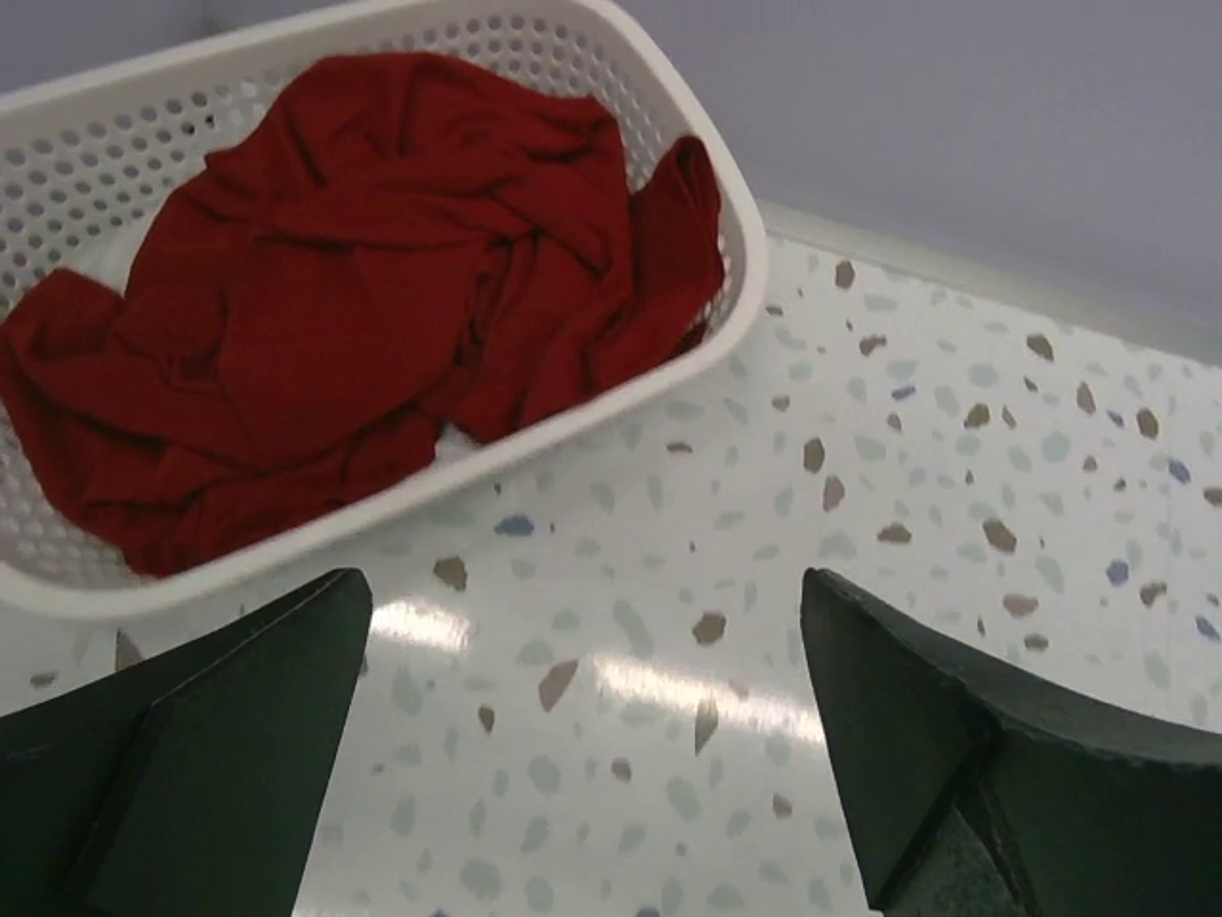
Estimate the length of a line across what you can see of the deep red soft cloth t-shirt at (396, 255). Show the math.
True size: about 30.6 cm
Edge pixels: (14, 422), (623, 157)
Size in pixels = sqrt((623 - 14)^2 + (422 - 157)^2) = 664 px
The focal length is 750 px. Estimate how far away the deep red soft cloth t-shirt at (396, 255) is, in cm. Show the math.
Distance = focal length * true size / size in pixels = 750 * 30.6 / 664 = 34.6 cm
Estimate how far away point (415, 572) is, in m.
0.362
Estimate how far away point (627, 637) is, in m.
0.366
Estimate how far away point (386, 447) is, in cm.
33.2
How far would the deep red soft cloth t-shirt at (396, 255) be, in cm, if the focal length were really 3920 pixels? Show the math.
Distance = focal length * true size / size in pixels = 3920 * 30.6 / 664 = 180.7 cm
